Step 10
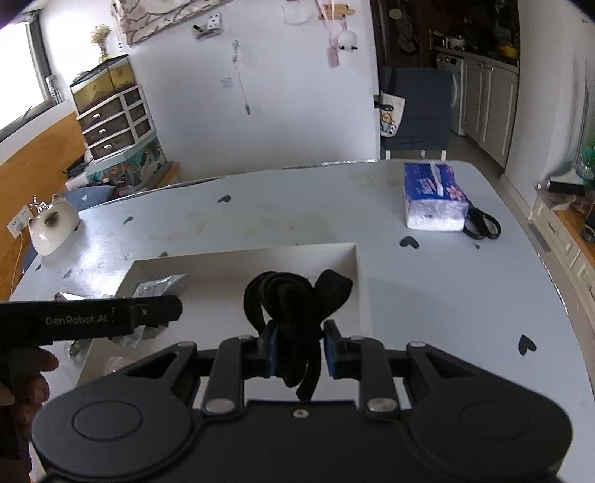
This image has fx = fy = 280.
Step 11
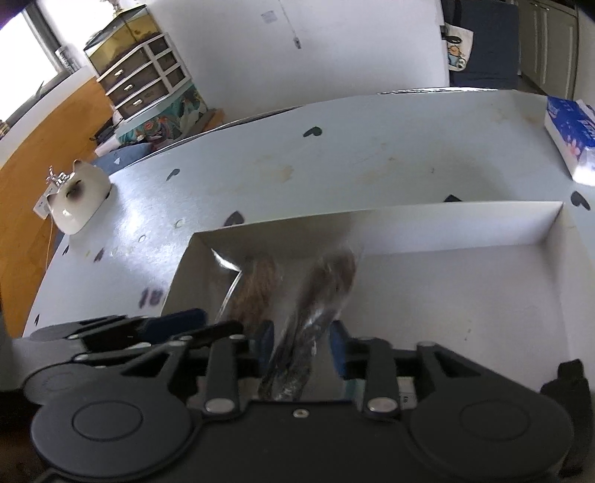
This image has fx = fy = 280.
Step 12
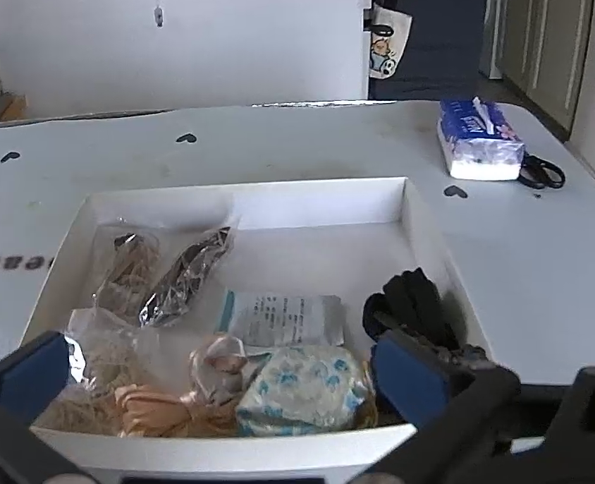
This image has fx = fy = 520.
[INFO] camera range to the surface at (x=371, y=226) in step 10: 16 inches
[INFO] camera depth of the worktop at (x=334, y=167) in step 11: 12 inches
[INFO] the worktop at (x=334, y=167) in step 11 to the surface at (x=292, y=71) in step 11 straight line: 40 inches
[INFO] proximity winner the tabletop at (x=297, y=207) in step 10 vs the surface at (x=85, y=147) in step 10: The tabletop at (x=297, y=207) in step 10
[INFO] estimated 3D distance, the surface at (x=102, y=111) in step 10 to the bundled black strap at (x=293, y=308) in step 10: 58 inches
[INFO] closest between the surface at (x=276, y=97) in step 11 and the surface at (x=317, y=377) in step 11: The surface at (x=317, y=377) in step 11
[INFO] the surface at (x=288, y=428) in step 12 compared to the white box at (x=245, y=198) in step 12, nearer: The surface at (x=288, y=428) in step 12
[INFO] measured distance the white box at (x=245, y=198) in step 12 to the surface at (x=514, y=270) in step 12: 11 inches
